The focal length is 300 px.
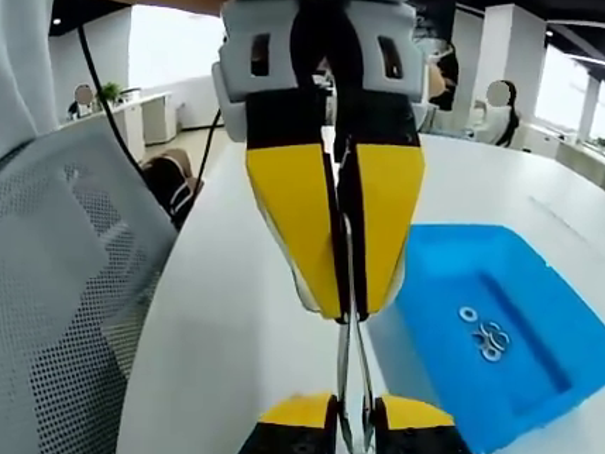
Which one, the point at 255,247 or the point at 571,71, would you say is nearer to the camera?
the point at 255,247

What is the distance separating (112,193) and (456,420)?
33.1cm

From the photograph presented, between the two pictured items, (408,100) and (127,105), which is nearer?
(408,100)

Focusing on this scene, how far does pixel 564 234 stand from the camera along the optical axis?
12.82 inches

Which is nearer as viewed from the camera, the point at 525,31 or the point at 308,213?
the point at 308,213

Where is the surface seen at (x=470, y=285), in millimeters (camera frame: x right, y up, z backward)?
(146, -50, -228)

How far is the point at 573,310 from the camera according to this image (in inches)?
5.51

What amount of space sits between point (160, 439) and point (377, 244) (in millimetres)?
158

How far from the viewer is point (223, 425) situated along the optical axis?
0.13m

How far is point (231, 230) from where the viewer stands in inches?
12.26

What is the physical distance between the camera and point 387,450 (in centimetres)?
6.0

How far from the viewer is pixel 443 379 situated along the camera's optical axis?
0.14m

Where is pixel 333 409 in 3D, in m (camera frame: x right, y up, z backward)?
(0.008, -0.060, -0.085)

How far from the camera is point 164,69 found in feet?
12.36

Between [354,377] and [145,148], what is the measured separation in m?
4.28

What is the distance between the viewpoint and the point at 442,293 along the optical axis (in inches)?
8.69

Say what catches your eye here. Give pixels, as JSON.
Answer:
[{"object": "tweezers", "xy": [353, 326]}]

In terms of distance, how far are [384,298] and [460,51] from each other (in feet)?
16.36
